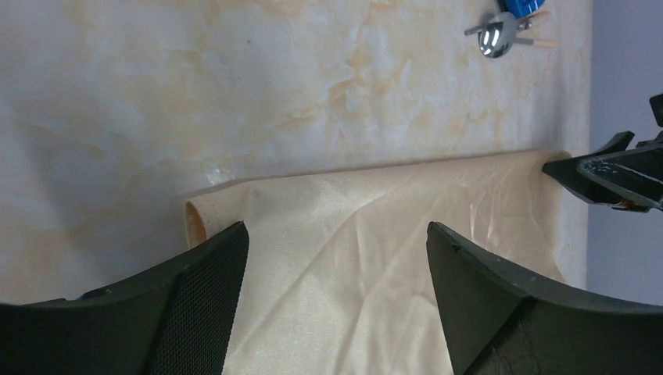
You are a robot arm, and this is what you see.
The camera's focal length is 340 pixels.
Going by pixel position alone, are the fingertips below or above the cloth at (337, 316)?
above
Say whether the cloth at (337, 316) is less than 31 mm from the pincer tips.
no
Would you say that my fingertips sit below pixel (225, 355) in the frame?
no
